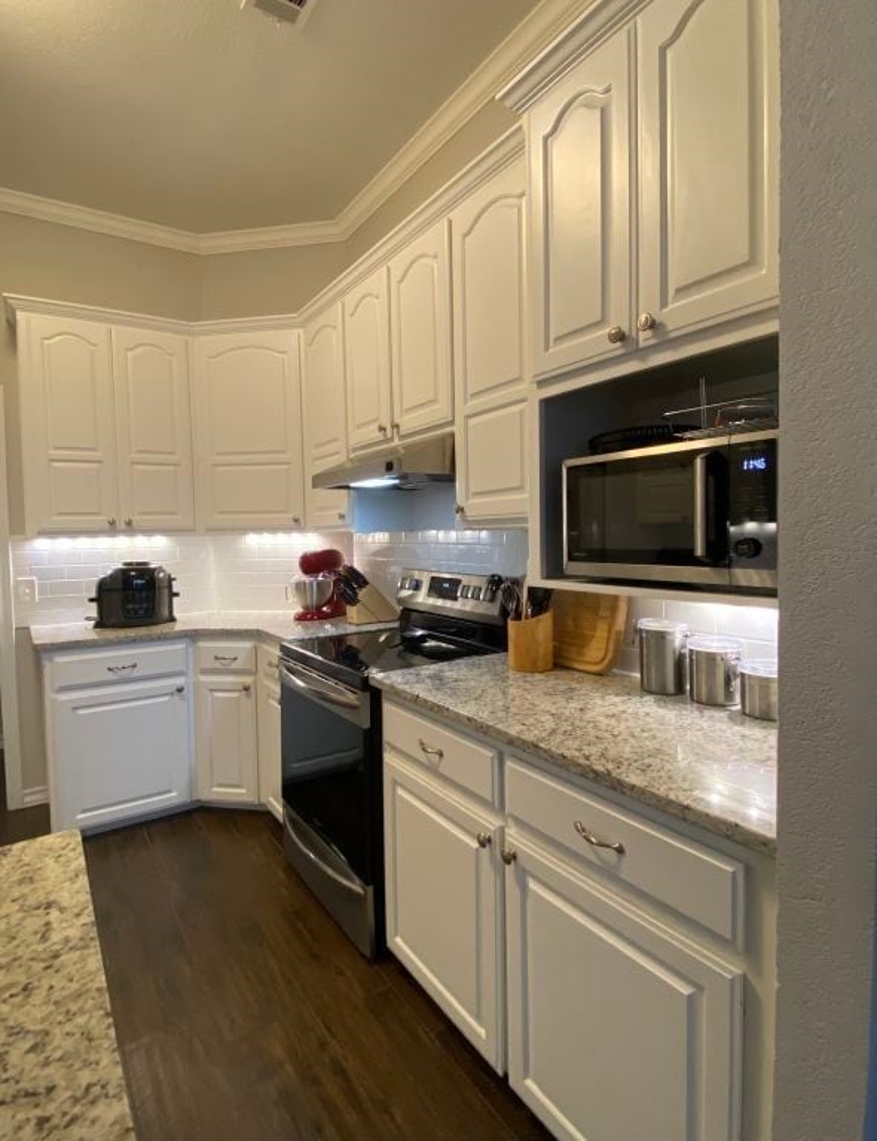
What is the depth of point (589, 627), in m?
1.88
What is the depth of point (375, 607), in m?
2.97
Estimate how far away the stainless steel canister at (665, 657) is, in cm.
159.7
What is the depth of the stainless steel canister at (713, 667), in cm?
148.0
